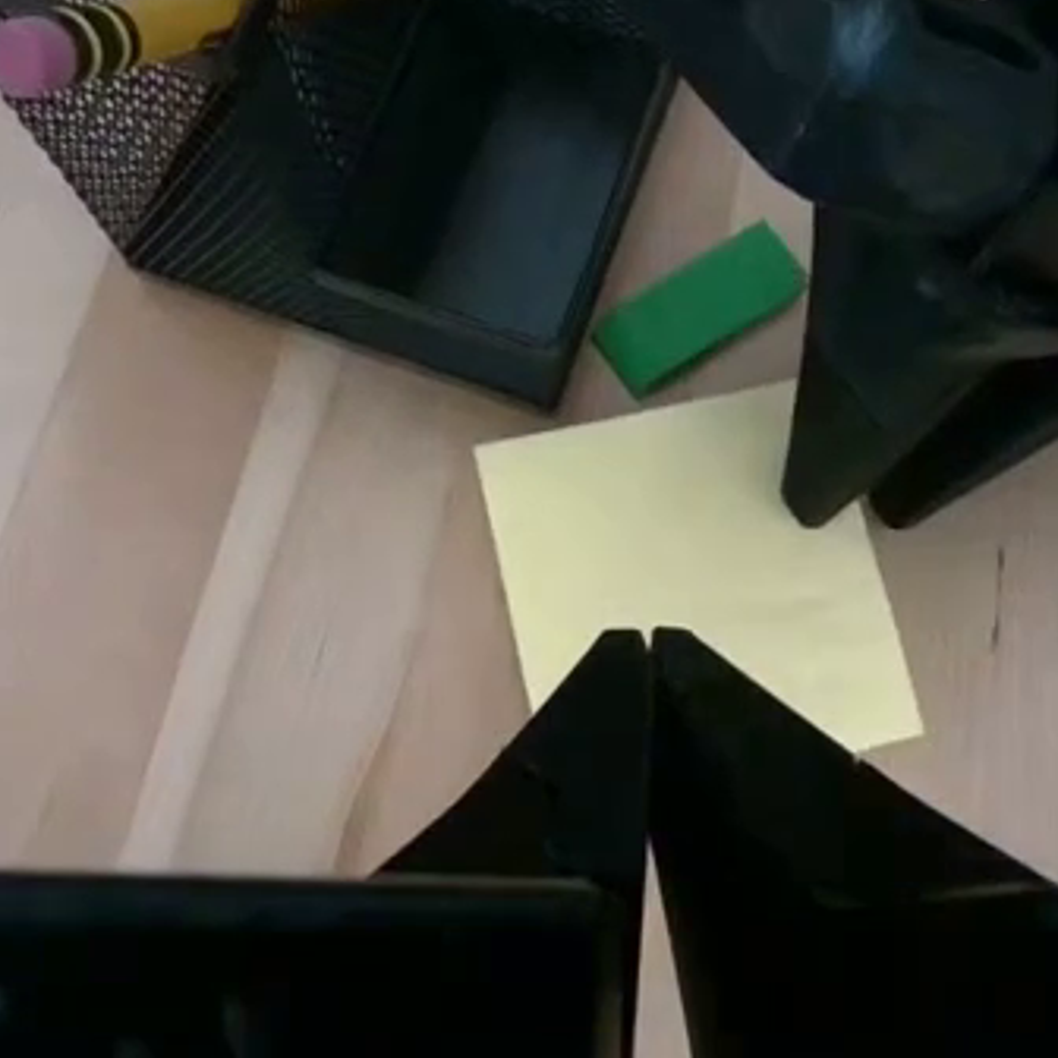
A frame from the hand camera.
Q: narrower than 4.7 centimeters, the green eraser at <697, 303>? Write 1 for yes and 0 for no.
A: 1
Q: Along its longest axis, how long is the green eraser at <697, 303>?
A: approx. 5.1 centimeters
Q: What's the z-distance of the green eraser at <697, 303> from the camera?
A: approx. 23.5 centimeters
